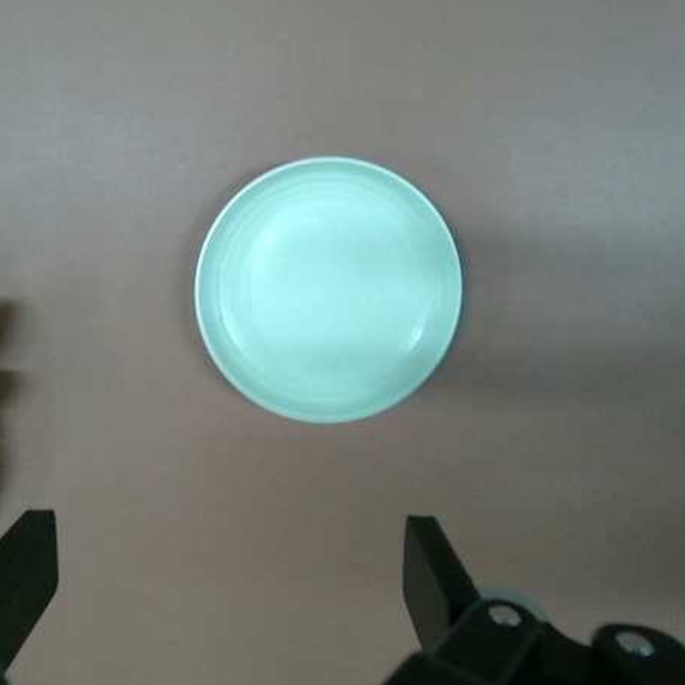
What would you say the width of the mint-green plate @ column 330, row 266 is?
Close to 196 mm.

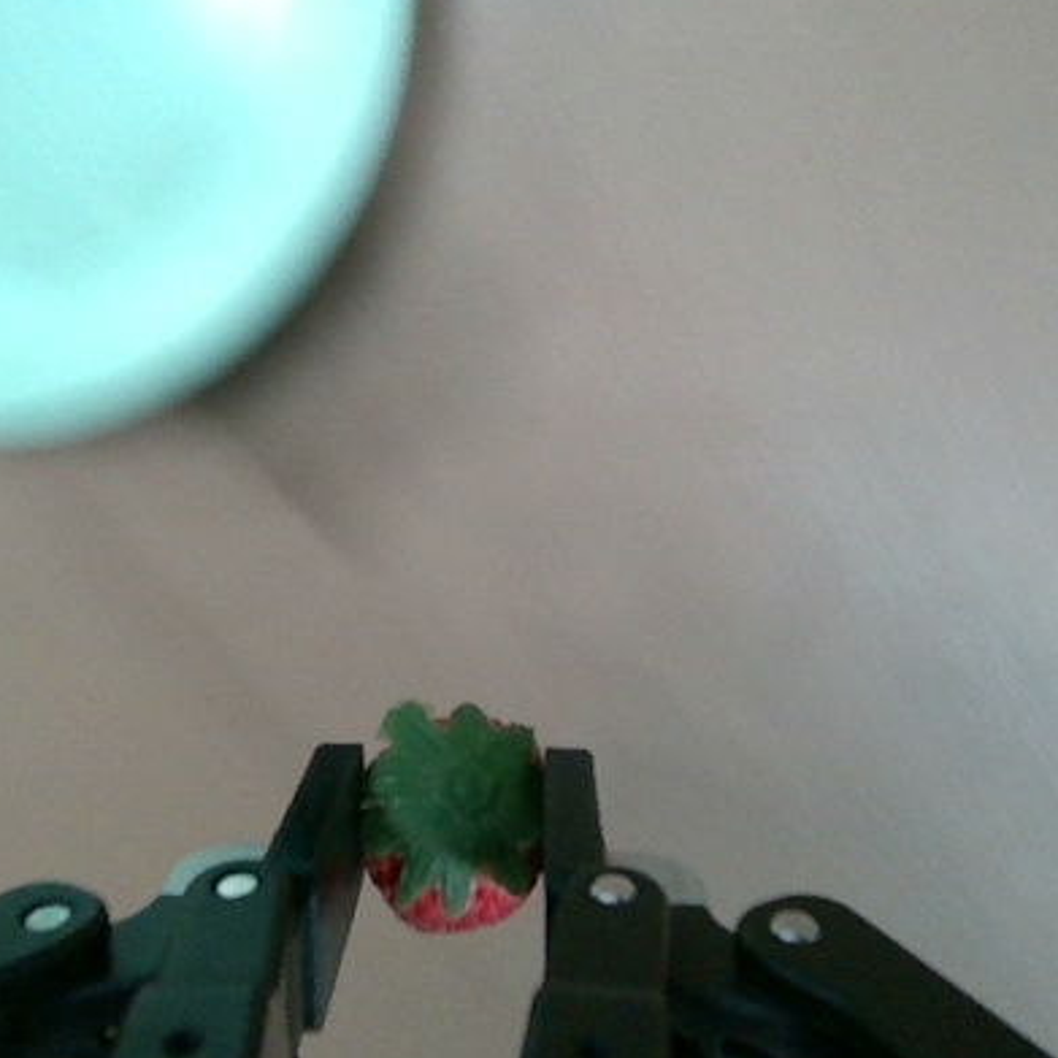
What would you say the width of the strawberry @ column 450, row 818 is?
Close to 24 mm.

